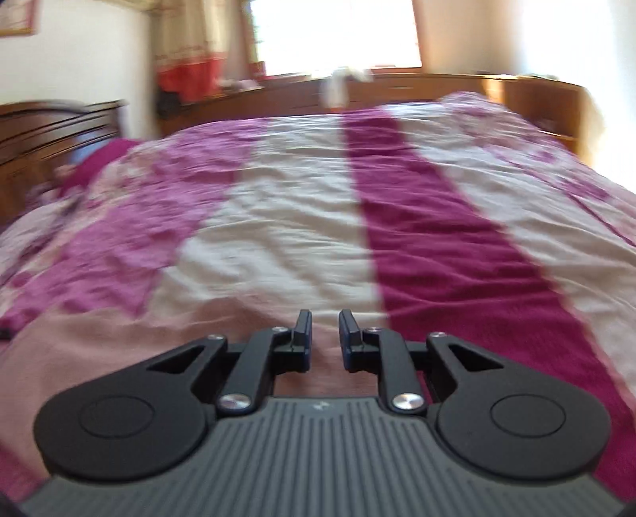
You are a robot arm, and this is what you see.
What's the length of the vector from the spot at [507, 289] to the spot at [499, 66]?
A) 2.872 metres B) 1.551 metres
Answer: A
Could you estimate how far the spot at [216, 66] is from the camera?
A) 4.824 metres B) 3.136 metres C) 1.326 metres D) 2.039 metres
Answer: D
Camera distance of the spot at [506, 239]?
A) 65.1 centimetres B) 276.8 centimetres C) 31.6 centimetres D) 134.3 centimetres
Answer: C
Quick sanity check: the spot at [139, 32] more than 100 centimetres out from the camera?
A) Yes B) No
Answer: A
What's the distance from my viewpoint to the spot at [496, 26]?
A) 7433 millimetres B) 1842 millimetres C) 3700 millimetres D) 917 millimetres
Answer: B
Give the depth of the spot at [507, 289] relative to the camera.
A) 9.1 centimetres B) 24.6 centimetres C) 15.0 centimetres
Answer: B
